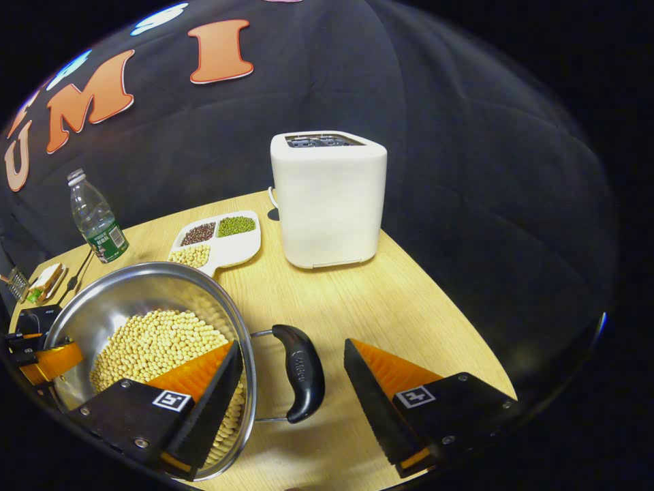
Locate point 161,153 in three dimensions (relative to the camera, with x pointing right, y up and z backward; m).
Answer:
(-0.414, 0.282, -0.399)

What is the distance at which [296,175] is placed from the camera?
0.631 feet

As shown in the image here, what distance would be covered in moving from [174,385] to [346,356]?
116 mm

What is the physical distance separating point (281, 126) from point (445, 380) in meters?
0.645

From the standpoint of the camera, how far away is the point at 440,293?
0.233 m

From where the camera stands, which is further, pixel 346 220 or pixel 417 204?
pixel 417 204

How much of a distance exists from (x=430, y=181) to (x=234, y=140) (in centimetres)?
58.8

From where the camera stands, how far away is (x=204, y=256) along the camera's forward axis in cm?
27.4

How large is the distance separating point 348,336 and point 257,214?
1.010 feet

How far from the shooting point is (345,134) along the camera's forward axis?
0.311 metres

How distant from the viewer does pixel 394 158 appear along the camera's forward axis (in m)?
0.668

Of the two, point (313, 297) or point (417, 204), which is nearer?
point (313, 297)

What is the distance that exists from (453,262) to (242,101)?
81.1cm

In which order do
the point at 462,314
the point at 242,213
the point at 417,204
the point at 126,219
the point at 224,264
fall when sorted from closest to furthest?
the point at 462,314 → the point at 224,264 → the point at 242,213 → the point at 126,219 → the point at 417,204

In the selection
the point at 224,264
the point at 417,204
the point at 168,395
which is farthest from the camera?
the point at 417,204

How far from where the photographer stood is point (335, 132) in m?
0.330

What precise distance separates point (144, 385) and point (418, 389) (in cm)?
12.2

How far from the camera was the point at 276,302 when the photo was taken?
22.8 centimetres

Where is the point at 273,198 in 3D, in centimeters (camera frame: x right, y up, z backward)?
(-11.5, 12.0, -46.2)

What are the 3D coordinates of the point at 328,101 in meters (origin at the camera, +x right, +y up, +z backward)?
(0.028, 0.477, -0.511)

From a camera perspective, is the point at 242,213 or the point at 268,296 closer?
the point at 268,296

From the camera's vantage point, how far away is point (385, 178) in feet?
0.714

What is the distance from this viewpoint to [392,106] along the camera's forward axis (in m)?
0.571
